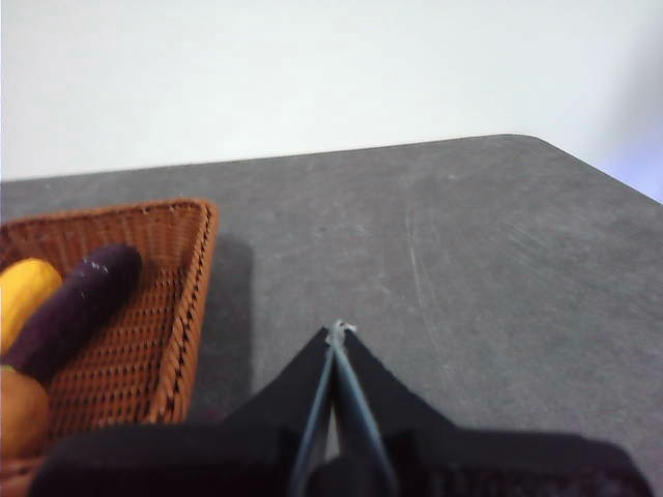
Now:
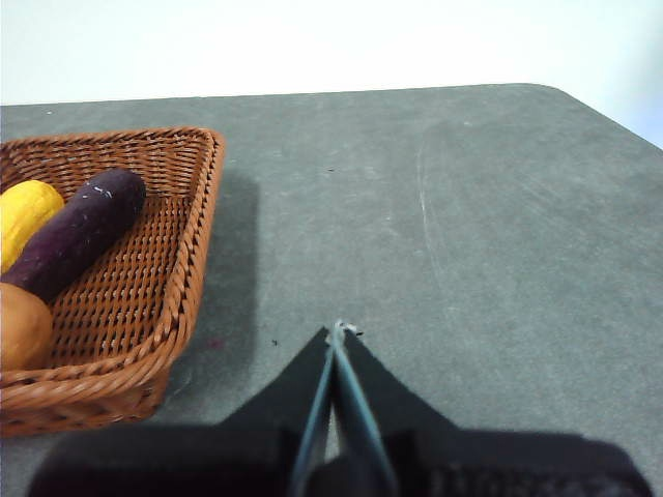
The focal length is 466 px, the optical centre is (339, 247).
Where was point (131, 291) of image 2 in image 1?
[127, 365]
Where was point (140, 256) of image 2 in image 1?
[136, 328]
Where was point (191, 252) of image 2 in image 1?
[185, 324]
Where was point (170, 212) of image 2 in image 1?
[166, 282]
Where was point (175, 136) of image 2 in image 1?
[170, 207]
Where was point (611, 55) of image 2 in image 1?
[586, 104]
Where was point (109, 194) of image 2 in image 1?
[105, 269]
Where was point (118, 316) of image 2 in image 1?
[115, 392]
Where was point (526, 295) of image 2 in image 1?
[519, 349]
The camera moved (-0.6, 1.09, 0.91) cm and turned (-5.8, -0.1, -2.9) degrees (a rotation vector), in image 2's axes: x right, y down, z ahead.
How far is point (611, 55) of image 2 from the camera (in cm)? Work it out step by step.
Same point in image 1: (586, 104)
Lens distortion: small
Corrected for the turn = (586, 104) rotated by (5.8, 0.1, 2.9) degrees = (604, 64)
Parallax in y = 64 - 55 = 9 px, too small to triangulate
Depth by eye ≈ 72.1 cm
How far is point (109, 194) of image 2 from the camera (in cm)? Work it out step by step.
Same point in image 1: (105, 269)
Lens distortion: small
Corrected for the turn = (105, 269) rotated by (5.8, 0.1, 2.9) degrees = (106, 210)
Parallax in y = 210 - 194 = 16 px
Pixels from centre = 210 - 247 = -37 px
Depth = (focal length * move down - pixels from centre * move ahead) / parallax = (466 * 1.09 - (-37) * 0.91) / 16 = (507.94 - (-33.67)) / 16 = 541.61 / 16 = 33.9 cm
